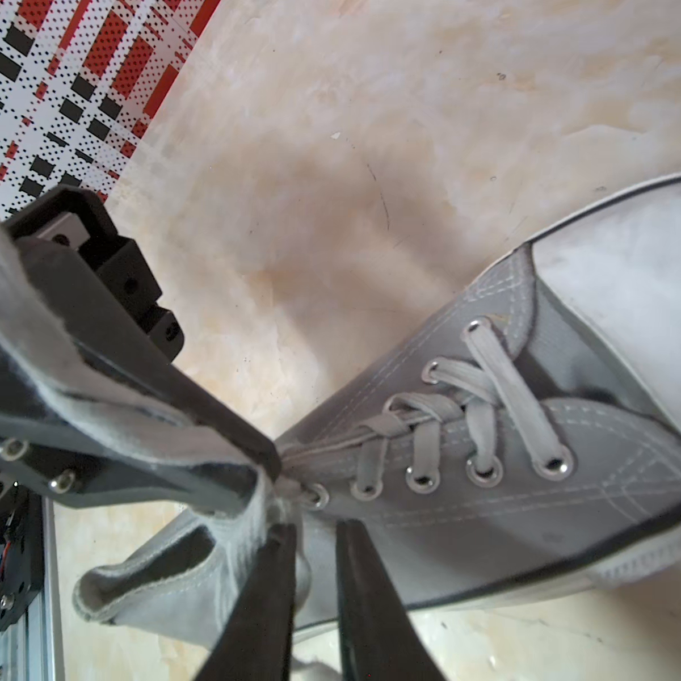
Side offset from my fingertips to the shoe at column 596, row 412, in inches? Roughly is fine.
3 in to the right
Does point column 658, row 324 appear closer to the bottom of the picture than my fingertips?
no
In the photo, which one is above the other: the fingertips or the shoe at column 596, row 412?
the shoe at column 596, row 412
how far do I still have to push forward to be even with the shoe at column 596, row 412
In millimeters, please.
14 mm
